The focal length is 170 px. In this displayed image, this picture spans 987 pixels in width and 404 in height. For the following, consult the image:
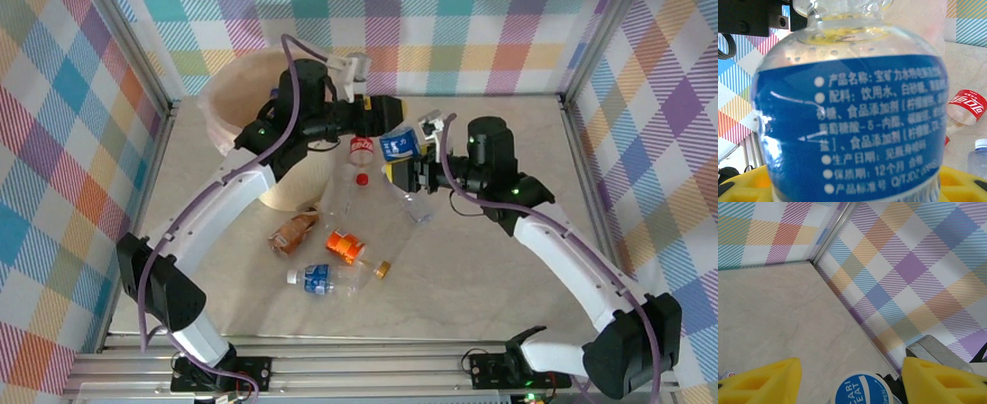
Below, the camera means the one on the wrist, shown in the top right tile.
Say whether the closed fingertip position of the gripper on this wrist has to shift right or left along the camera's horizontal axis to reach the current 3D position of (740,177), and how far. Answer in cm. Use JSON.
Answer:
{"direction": "left", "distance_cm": 4.6}

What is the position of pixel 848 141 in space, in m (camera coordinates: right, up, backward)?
(-0.001, -0.012, -0.049)

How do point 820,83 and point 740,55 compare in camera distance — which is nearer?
point 820,83

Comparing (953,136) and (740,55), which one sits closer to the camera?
(953,136)

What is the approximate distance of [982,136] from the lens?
0.329 m

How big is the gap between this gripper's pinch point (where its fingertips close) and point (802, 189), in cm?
4.5

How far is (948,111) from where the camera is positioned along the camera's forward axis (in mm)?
369

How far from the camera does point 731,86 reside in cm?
61.1

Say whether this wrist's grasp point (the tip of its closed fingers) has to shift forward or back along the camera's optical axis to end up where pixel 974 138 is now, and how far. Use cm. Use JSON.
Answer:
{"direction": "forward", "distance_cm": 24.0}

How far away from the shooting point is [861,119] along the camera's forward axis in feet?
0.161

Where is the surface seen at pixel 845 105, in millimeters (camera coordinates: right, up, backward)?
(-1, -1, -48)

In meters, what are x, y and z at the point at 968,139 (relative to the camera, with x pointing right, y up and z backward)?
(0.243, -0.079, -0.337)

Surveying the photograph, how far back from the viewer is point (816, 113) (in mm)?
49

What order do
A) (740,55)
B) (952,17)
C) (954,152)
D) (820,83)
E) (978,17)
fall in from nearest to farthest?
1. (820,83)
2. (954,152)
3. (978,17)
4. (952,17)
5. (740,55)

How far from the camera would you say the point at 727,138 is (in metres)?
0.680

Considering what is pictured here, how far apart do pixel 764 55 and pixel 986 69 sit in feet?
2.356

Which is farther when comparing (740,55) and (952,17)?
(740,55)

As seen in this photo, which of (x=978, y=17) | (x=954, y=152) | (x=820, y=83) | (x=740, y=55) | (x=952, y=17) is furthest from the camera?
(x=740, y=55)

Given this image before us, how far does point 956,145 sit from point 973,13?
0.355 meters

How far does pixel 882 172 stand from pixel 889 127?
0.54 inches

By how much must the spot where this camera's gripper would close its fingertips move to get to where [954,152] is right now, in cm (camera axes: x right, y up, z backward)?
(20.9, -6.9, -24.1)

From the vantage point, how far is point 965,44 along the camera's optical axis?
50.4 centimetres

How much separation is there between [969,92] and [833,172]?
0.380m

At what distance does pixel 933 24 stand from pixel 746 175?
0.267 m

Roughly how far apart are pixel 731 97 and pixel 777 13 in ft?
2.125

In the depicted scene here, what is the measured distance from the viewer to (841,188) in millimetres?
49

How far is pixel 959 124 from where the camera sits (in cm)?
36.3
